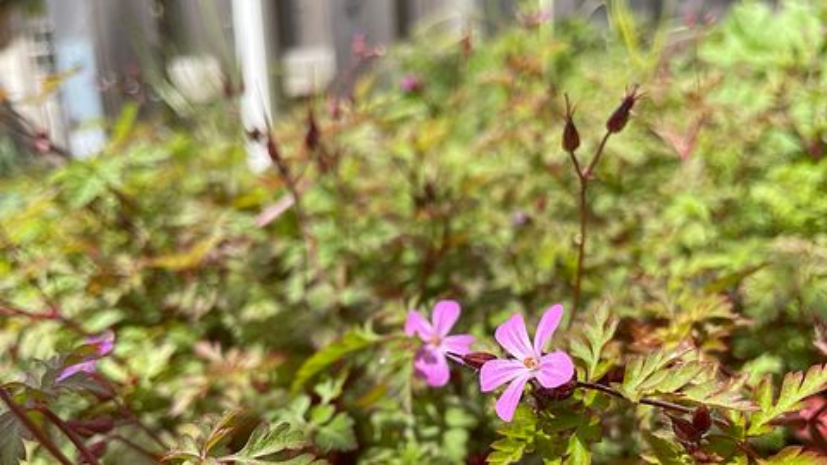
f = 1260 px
**What is the longest measurement of the pink bloom cluster seen at (495,367)?**
2.6 cm

